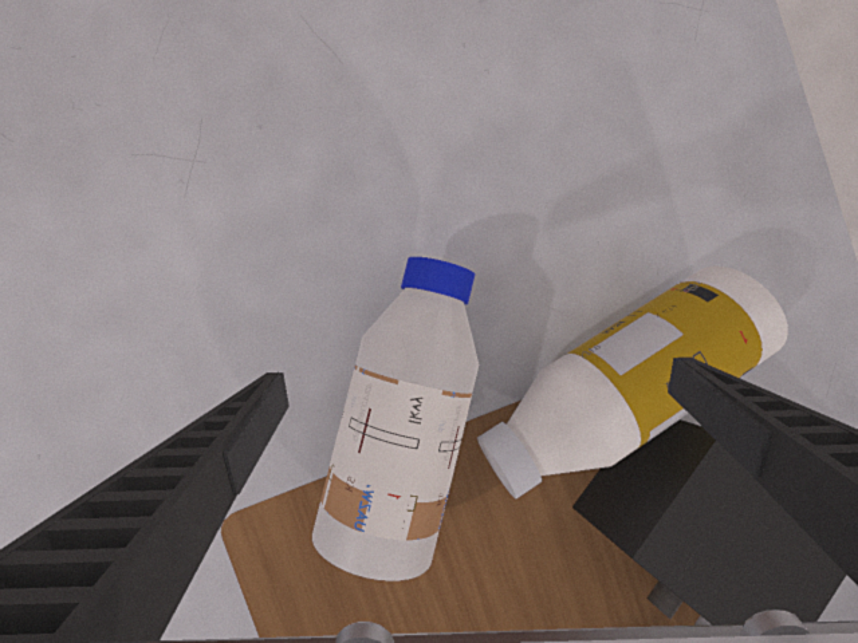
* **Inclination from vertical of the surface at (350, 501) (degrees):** 53
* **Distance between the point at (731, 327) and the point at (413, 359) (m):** 0.14
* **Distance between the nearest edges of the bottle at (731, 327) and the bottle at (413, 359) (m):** 0.01
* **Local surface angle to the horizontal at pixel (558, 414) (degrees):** 43
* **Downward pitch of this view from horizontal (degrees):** 80
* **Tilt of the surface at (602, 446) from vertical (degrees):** 61
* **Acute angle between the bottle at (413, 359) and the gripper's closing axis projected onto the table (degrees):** 74
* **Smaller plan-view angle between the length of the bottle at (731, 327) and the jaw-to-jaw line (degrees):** 28
